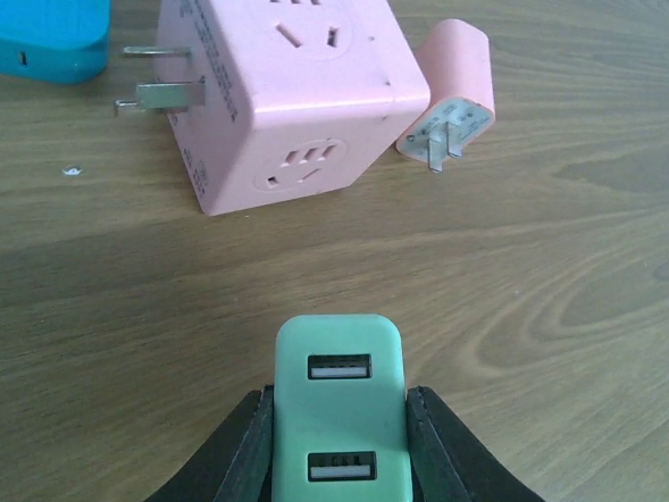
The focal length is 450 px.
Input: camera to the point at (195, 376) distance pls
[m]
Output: 0.131 meters
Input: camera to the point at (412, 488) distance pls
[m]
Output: 0.082 meters
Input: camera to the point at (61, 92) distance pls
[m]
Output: 0.143 meters
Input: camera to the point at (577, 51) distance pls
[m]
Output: 0.317 meters
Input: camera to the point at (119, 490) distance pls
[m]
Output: 0.113 meters
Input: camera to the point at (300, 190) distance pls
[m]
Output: 0.156 meters
